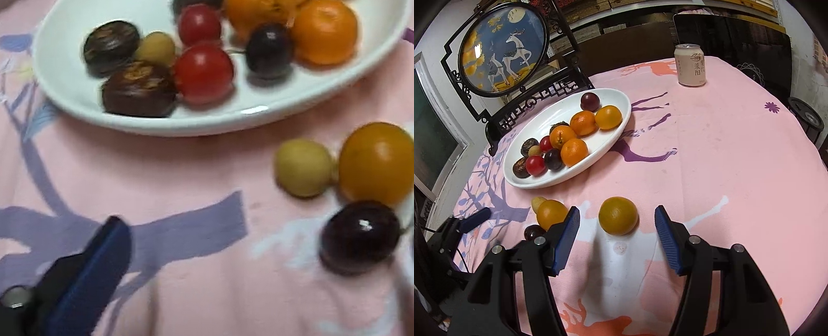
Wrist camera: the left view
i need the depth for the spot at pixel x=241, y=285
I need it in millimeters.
Depth: 148mm.
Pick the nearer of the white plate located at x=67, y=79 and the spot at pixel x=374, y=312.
The spot at pixel x=374, y=312 is the nearer one.
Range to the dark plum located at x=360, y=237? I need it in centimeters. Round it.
The dark plum located at x=360, y=237 sits about 13cm away.
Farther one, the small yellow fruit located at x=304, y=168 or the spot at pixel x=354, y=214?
The small yellow fruit located at x=304, y=168, I'd say.
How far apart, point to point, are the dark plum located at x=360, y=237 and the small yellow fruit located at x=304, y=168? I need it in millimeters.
Close to 38mm.
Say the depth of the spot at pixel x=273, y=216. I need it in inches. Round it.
That's 6in.
